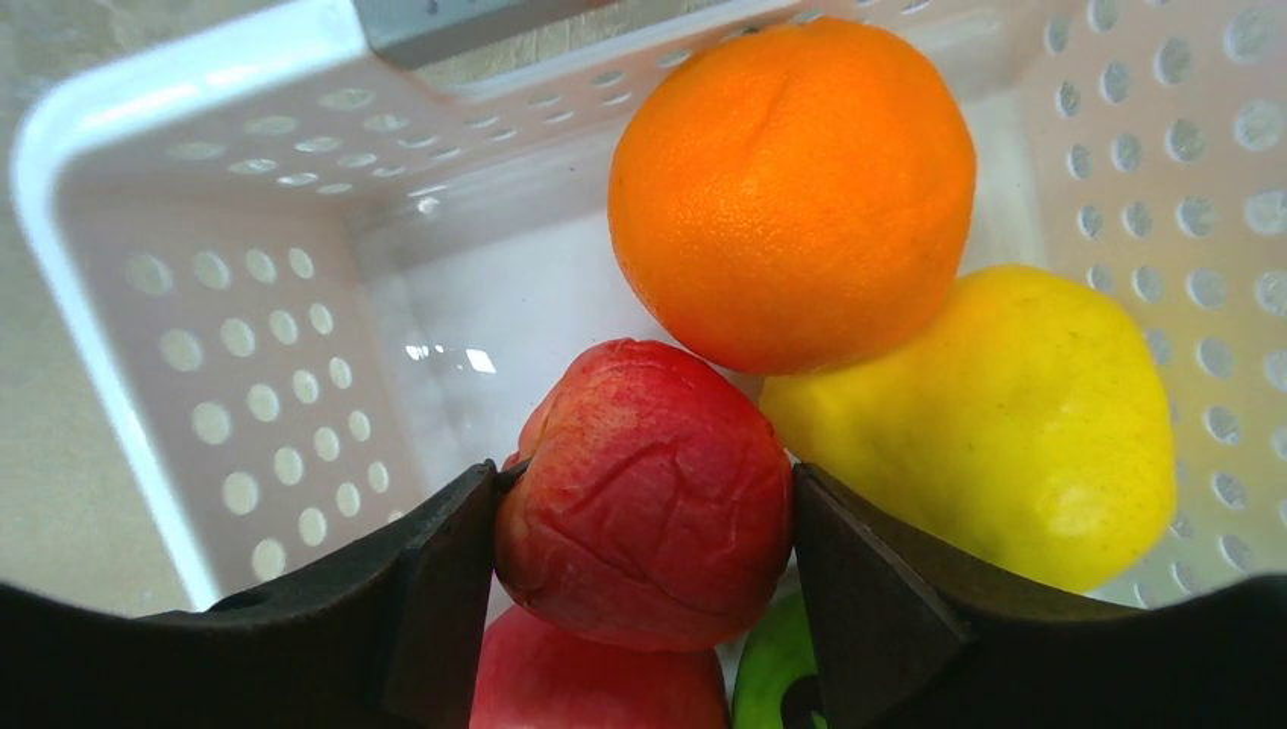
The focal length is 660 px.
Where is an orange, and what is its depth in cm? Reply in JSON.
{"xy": [792, 178], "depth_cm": 11.3}
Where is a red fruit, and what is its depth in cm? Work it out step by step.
Location: (645, 509)
Edge pixels: (590, 638), (710, 368)
Size in the image = sqrt((710 - 590)^2 + (638 - 368)^2) = 295 px
True size ≈ 5.8 cm
Distance = focal length * true size / size in the image = 660 * 5.8 / 295 = 13.0 cm
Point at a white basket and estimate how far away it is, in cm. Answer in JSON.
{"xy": [314, 227], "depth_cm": 17.5}
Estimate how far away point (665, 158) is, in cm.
12.2
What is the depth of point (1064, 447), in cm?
12.3
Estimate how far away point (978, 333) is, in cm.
13.7
